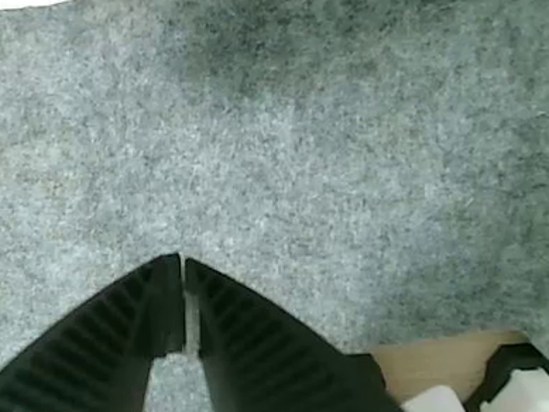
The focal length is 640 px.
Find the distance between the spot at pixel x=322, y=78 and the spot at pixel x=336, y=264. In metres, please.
0.055
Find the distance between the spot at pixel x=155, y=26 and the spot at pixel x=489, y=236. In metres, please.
0.110
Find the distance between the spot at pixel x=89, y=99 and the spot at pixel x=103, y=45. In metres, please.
0.014
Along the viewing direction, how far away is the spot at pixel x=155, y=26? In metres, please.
0.150
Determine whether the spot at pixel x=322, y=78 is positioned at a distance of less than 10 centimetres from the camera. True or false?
false
